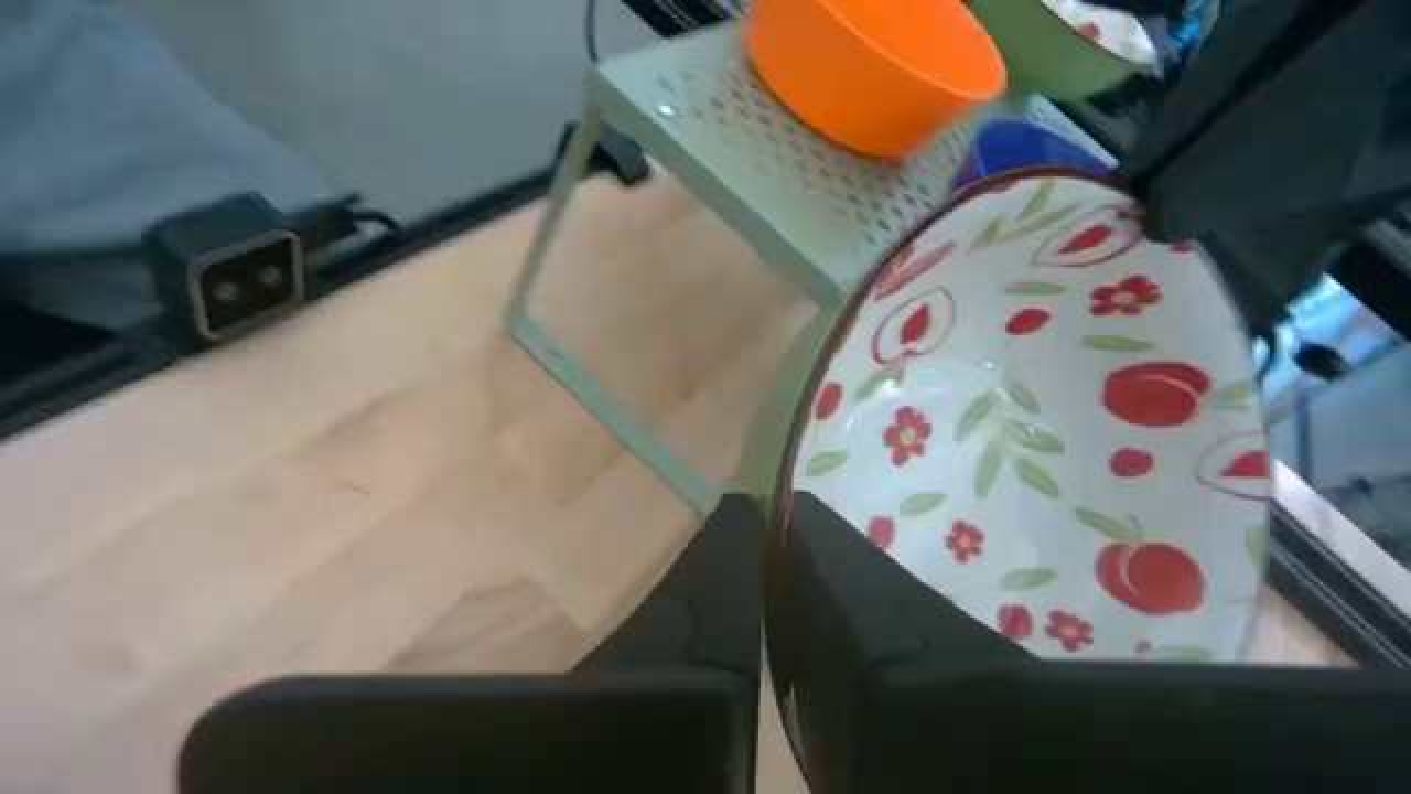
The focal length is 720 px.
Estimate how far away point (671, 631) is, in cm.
6.4
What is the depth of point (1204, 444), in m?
0.156
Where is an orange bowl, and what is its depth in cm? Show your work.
Pixel: (878, 67)
Edges: (763, 79), (1004, 79)
Apparent span = 1004 − 763 = 241 px
True span ≈ 9.8 cm
Distance from the camera = focal length × true span / apparent span = 720 × 9.8 / 241 = 29.3 cm
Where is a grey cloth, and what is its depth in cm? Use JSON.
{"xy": [124, 151], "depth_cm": 53.4}
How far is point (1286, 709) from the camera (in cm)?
3.5
